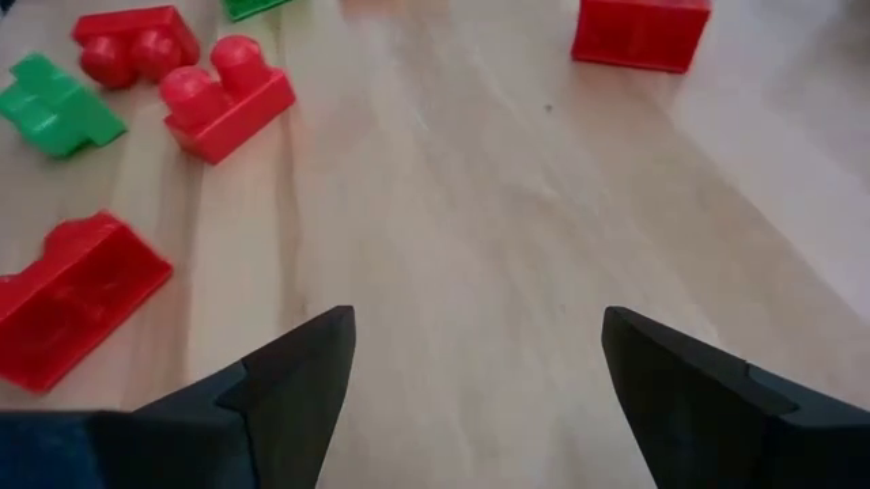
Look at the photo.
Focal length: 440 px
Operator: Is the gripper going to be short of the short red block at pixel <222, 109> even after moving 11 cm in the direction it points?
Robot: yes
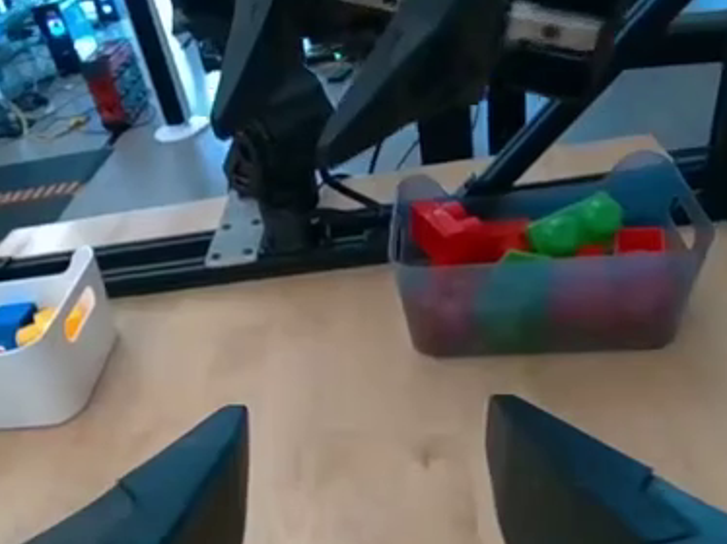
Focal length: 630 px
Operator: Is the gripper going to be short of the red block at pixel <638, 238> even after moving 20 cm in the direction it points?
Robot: yes
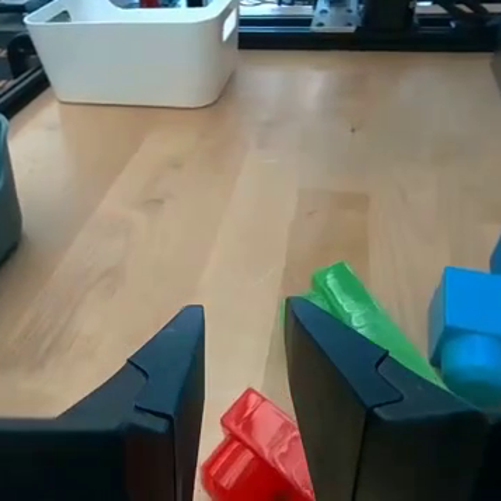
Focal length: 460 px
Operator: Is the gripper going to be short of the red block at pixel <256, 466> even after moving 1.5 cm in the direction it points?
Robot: yes
